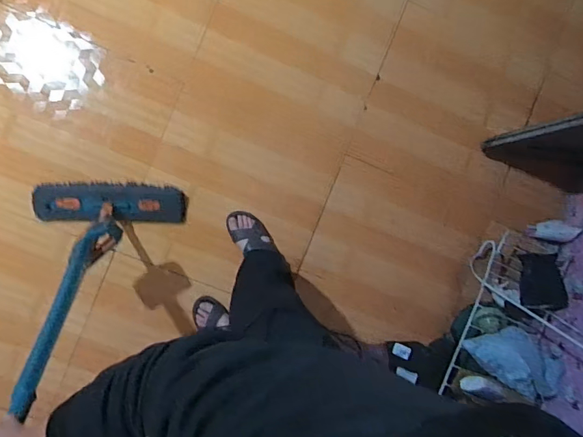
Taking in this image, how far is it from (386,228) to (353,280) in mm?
218

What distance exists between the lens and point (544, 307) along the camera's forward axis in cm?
145.5

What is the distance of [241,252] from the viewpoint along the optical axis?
144.8 cm

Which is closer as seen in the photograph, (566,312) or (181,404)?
(181,404)

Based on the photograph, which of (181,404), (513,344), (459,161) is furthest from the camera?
(459,161)

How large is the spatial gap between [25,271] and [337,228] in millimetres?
1014

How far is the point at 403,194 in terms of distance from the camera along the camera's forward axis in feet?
5.078

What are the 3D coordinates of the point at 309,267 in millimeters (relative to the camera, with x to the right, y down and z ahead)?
(62, 171, 1558)

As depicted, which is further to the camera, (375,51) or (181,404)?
(375,51)

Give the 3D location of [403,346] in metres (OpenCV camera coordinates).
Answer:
(0.372, 0.424, 1.482)

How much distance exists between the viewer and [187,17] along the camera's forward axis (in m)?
1.473

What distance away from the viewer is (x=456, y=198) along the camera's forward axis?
5.008ft

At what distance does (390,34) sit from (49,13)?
1.090 metres

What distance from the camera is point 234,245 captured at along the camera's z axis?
1452 millimetres

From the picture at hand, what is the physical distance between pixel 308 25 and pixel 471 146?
0.678 metres

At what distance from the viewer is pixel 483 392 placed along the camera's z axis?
1343mm

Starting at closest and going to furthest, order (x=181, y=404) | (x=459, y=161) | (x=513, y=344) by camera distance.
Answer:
(x=181, y=404) → (x=513, y=344) → (x=459, y=161)

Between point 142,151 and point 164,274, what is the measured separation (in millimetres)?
402

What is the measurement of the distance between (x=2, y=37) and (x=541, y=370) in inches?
76.91

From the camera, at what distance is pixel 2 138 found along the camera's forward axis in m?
1.372

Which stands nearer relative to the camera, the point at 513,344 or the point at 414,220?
the point at 513,344

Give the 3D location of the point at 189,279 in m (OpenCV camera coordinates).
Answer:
(-0.332, 0.199, 1.447)

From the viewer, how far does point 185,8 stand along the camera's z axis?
1.468 m
